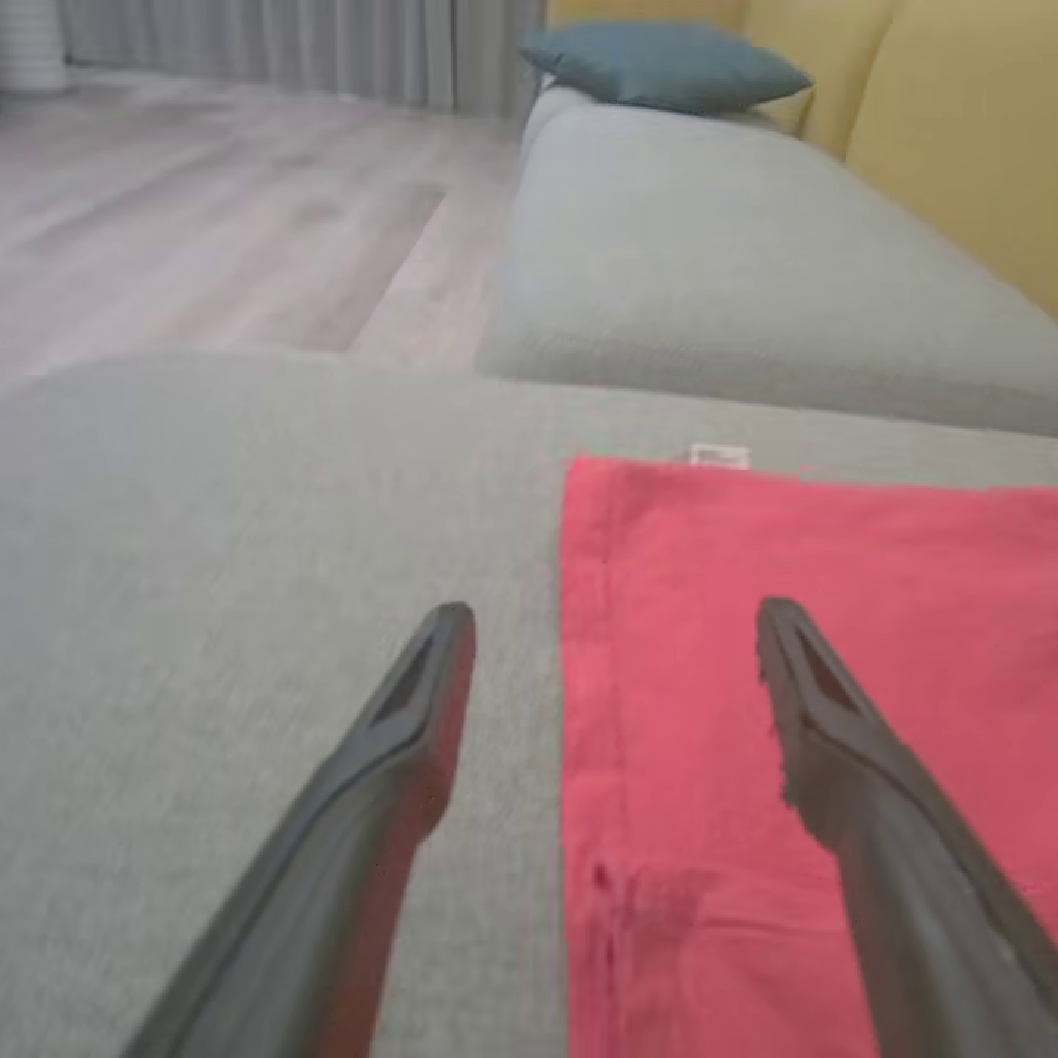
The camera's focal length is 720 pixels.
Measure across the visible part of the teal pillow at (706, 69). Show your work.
Real size ≈ 63.3 cm
Edges: (522, 46), (809, 82)
Size in the image = √((809 − 522)² + (82 − 46)²) = 289 px
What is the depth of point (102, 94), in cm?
252.4
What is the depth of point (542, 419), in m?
0.345
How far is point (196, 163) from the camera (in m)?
1.971
